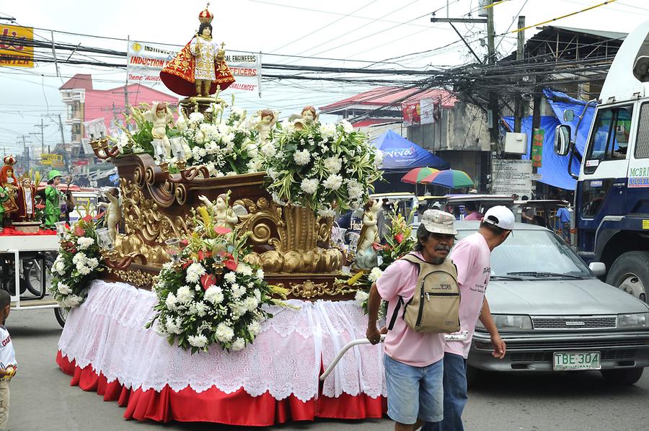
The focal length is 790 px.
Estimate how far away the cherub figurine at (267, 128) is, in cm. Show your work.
Edges: (270, 109), (262, 143)
Real size ≈ 36.3 cm
Size in pixels = √((270 - 262)² + (143 - 109)²) = 35 px
Depth = focal length · real size / size in pixels = 790 · 36.3 / 35 = 819.3 cm
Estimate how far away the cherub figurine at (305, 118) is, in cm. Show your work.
Edges: (293, 126), (317, 110)
Real size ≈ 23.7 cm
Size in pixels = √((317 - 293)² + (126 - 110)²) = 29 px
Depth = focal length · real size / size in pixels = 790 · 23.7 / 29 = 645.6 cm
